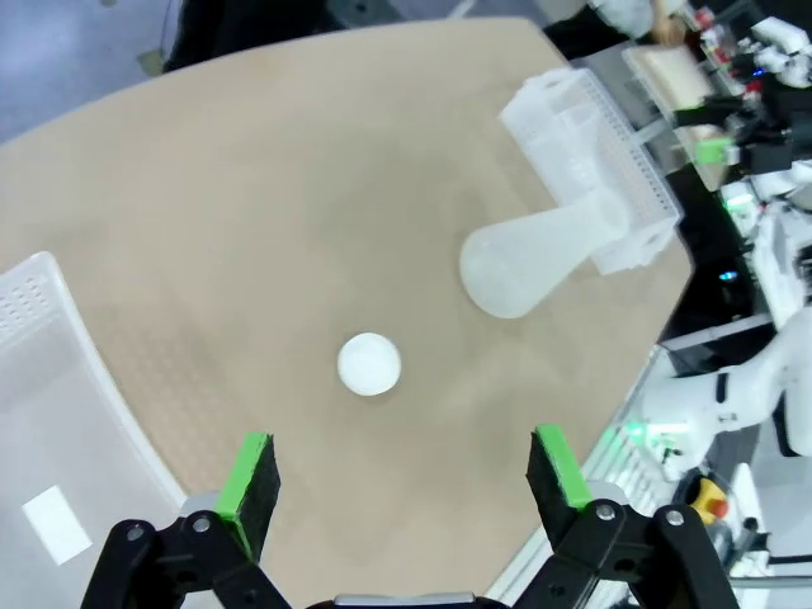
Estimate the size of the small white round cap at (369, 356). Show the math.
Physical size ≈ 5.4 cm
Edges: (369, 333), (369, 396)
Apparent size = 396 - 333 = 63 px
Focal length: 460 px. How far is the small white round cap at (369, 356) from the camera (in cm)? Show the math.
Distance = focal length * physical size / apparent size = 460 * 5.4 / 63 = 39.4 cm
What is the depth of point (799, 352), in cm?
52.7
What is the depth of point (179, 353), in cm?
31.6
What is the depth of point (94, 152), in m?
0.315
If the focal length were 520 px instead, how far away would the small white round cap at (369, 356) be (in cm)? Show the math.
Distance = focal length * physical size / apparent size = 520 * 5.4 / 63 = 44.6 cm
